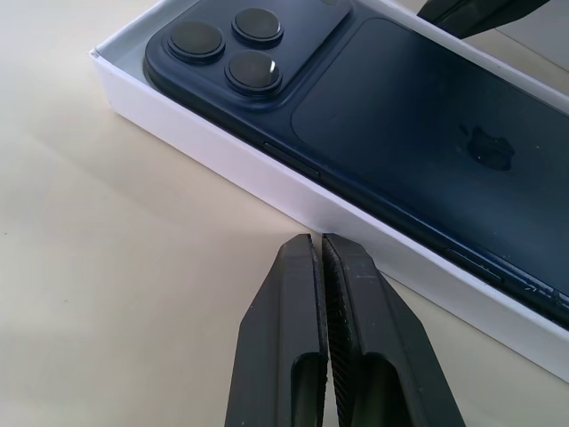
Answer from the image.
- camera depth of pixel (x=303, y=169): 0.090 metres.
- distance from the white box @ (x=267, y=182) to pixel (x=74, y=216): 0.053 metres.
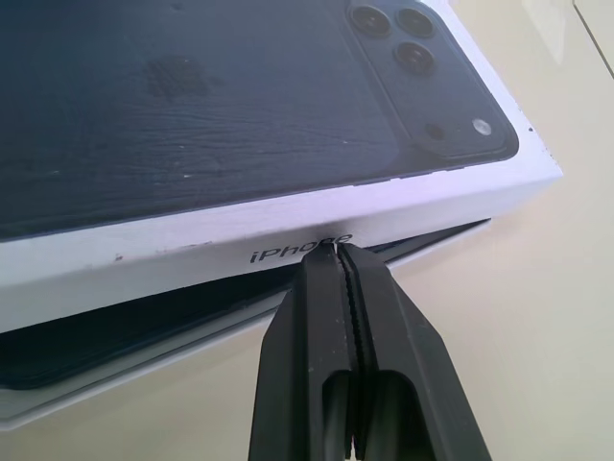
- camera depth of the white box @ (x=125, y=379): 0.101 metres.
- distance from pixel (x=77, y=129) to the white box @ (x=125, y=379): 0.065 metres.
